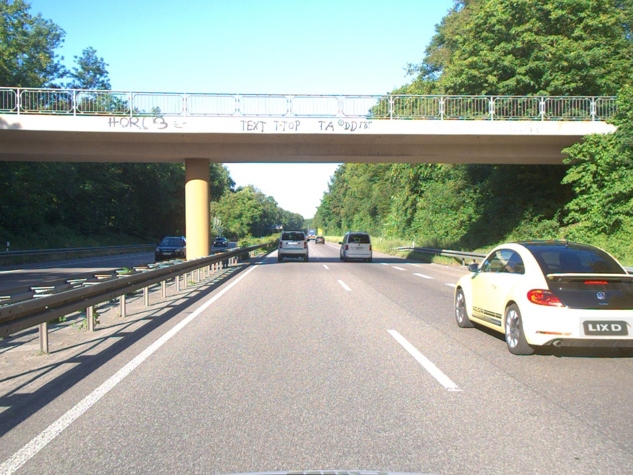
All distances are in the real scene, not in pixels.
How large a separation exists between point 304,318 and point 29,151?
1894 cm

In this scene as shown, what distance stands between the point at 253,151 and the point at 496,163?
14.9 meters

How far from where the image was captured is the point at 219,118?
25.4m

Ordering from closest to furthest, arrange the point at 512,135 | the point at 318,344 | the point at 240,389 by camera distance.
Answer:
the point at 240,389
the point at 318,344
the point at 512,135

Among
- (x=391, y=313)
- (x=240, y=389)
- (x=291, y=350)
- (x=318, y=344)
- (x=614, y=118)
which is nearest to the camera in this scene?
(x=240, y=389)

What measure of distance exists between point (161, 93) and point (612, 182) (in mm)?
17272

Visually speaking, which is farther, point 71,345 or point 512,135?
point 512,135

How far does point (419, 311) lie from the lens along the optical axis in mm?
13258

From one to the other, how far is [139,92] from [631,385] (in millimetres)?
22069

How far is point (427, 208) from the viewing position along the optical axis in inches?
2245

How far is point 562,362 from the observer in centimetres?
747

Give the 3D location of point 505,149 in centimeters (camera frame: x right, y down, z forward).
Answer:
(837, -369, 2842)

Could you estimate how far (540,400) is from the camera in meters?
6.10

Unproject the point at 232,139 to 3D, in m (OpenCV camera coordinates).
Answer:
(-3.54, -3.92, 26.81)

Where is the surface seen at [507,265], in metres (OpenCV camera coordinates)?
(2.87, 0.40, 9.66)

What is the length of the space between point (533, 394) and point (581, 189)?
23417 mm

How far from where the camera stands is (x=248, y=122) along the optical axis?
83.9 ft

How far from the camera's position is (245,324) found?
36.1 ft

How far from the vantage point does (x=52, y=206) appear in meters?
52.3

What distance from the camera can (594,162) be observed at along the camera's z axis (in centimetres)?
2555

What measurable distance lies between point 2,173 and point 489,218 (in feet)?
100

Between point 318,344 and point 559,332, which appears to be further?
point 318,344

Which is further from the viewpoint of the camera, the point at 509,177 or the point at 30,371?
the point at 509,177
